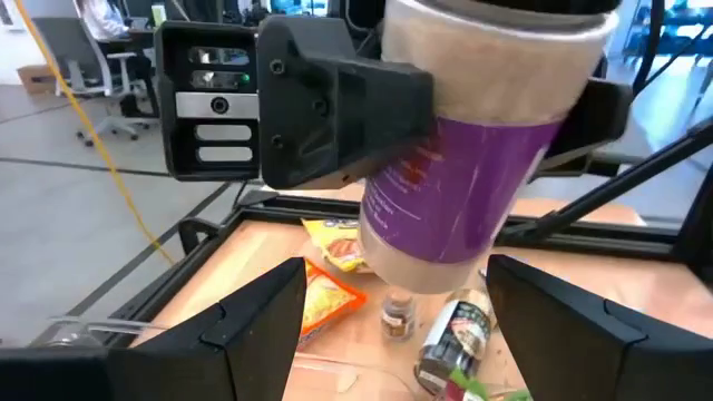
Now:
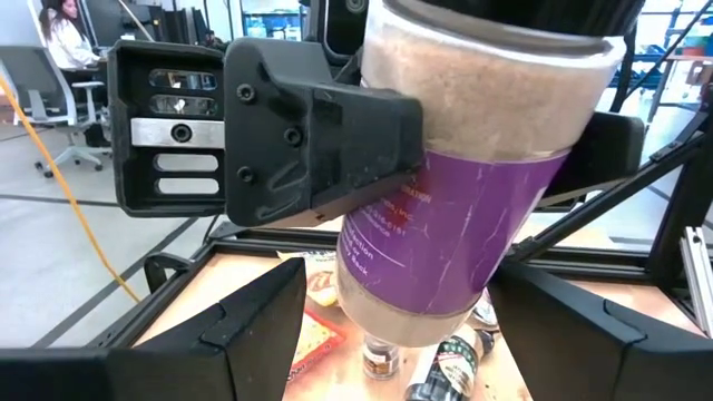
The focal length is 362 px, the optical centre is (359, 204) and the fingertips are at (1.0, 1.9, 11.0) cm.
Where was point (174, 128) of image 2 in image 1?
[213, 101]
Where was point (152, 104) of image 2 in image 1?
[192, 79]
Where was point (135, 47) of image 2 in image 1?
[176, 27]
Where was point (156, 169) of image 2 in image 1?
[197, 139]
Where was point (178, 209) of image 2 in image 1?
[218, 174]
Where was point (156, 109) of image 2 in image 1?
[196, 84]
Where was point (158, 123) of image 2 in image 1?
[199, 96]
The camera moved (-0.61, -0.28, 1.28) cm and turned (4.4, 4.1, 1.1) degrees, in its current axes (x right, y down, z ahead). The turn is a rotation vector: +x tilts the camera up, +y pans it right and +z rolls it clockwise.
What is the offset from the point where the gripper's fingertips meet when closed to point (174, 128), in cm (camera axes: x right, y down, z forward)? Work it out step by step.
Same point in image 1: (213, 101)
Lens distortion: small
With the camera's turn undone = (213, 101) rotated by (-4.4, -4.1, -1.1) degrees = (183, 131)
Parallax in x = 183 - 174 = 9 px, too small to triangulate
Estimated depth ≈ 11.7 cm
Right of the camera = (x - centre x) × depth / focal length = (174 - 359) × 11.7 / 362 = -6.0 cm
Down from the camera = (y - centre y) × depth / focal length = (128 - 204) × 11.7 / 362 = -2.5 cm
From the fingertips = (right, down, depth) - fingertips = (-6.0, -2.5, 11.7) - (1.0, 1.9, 11.0) = (-7.0, -4.4, 0.7) cm
Between the fingers? no
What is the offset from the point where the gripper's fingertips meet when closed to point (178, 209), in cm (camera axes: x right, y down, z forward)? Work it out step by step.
Same point in image 1: (218, 174)
Lens distortion: small
With the camera's turn undone = (218, 174) rotated by (-4.4, -4.1, -1.1) degrees = (187, 204)
Parallax in x = 187 - 178 = 9 px, too small to triangulate
Estimated depth ≈ 12.5 cm
Right of the camera = (x - centre x) × depth / focal length = (178 - 359) × 12.5 / 362 = -6.2 cm
Down from the camera = (y - centre y) × depth / focal length = (209 - 204) × 12.5 / 362 = 0.2 cm
From the fingertips = (right, down, depth) - fingertips = (-6.2, 0.2, 12.5) - (1.0, 1.9, 11.0) = (-7.2, -1.7, 1.5) cm
Between the fingers? no
